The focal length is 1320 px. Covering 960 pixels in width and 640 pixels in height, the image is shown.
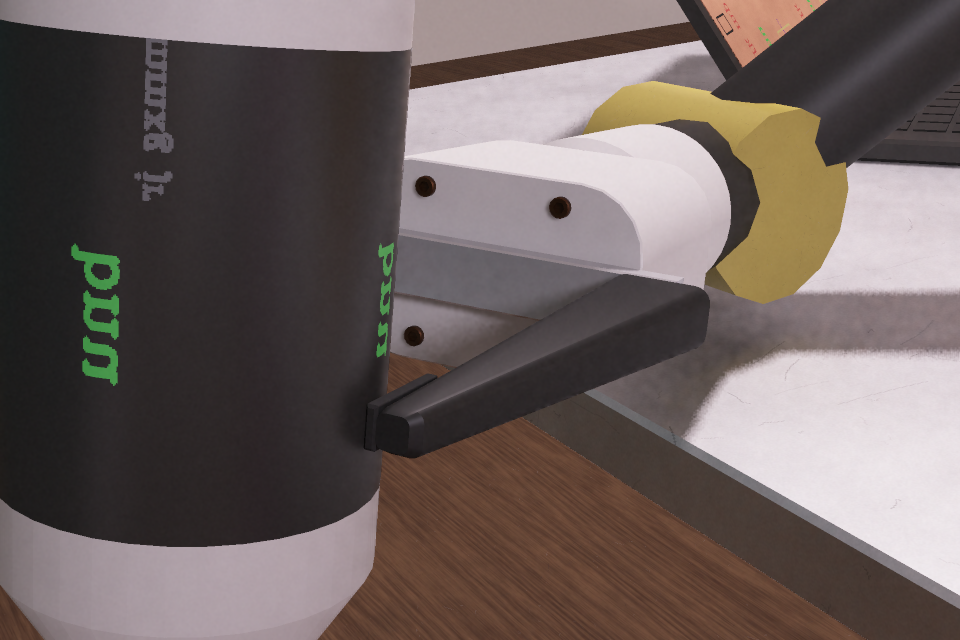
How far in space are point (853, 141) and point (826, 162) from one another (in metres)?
0.012

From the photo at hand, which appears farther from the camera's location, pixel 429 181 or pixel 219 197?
pixel 429 181

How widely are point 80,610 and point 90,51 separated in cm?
7.8

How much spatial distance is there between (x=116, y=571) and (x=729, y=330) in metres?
0.322

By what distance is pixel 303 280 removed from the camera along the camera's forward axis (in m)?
0.180

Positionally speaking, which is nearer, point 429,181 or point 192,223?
point 192,223

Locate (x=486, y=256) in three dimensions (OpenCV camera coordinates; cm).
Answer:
(0.1, -1.4, 30.0)

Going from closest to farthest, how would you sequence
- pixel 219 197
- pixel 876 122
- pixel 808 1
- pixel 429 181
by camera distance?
pixel 219 197 < pixel 429 181 < pixel 876 122 < pixel 808 1

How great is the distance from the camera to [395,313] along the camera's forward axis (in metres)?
0.320

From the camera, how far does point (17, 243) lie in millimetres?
179

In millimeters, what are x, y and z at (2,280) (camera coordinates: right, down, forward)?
(-67, -6, 184)

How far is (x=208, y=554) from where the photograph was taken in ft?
0.603

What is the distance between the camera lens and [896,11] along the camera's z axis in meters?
0.451

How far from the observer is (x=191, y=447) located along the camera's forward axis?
0.588 feet

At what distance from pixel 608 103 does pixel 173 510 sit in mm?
341

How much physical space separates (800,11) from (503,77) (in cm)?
21.5

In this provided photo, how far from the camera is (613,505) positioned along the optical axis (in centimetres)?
178.3

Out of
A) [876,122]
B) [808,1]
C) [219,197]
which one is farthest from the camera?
[808,1]

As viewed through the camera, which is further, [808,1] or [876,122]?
[808,1]

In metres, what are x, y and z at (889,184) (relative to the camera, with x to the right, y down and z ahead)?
(0.197, -0.065, 0.633)

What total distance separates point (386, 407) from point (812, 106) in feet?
0.986

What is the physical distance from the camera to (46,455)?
0.183m

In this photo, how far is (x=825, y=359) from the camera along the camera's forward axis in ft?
1.455
